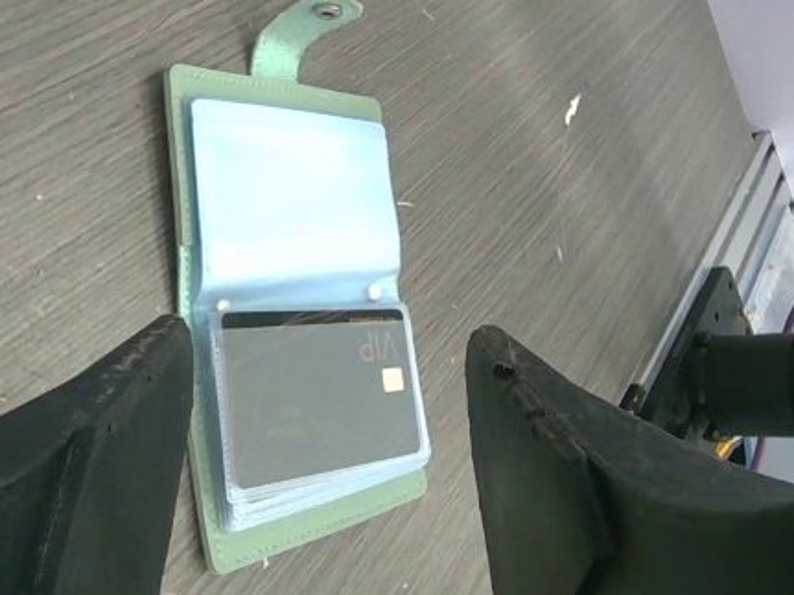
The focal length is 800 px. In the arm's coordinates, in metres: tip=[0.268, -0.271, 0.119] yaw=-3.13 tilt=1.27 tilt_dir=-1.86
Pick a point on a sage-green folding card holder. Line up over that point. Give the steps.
Sage-green folding card holder: at (325, 11)
Where the gripper would land: (68, 375)
Offset right in the picture ≈ 0.058 m
Offset up in the picture ≈ 0.123 m
Picture right, in the arm's axes = (cos(yaw), sin(yaw)) = (cos(-3.13), sin(-3.13)) = (-1.000, -0.012)
Picture up, in the arm's axes = (-sin(yaw), cos(yaw)) = (0.012, -1.000)
Move = offset right × picture right + offset up × picture up = 0.058 × (-1.000, -0.012) + 0.123 × (0.012, -1.000) = (-0.057, -0.124) m
Target = tip + move = (0.268, -0.271) + (-0.057, -0.124) = (0.211, -0.395) m
Distance to move = √((-0.057)² + (-0.124)²) = 0.136 m
Already lined up (within 0.02 m)? 0.136 ≥ 0.02, so no
